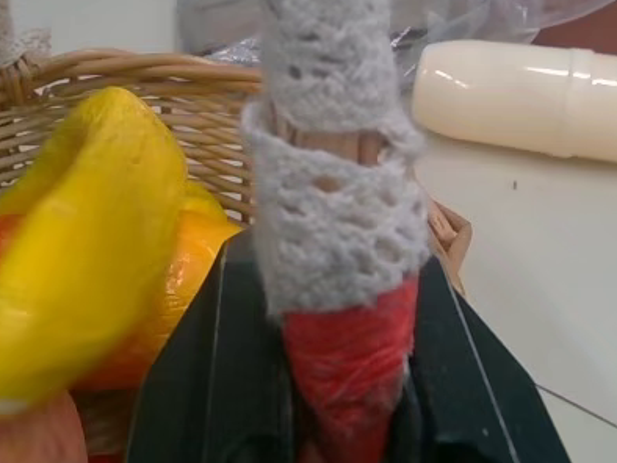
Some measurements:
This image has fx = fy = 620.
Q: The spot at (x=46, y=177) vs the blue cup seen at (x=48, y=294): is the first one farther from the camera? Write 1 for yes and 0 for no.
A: No blue cup in this image.
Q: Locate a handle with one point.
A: (x=340, y=352)
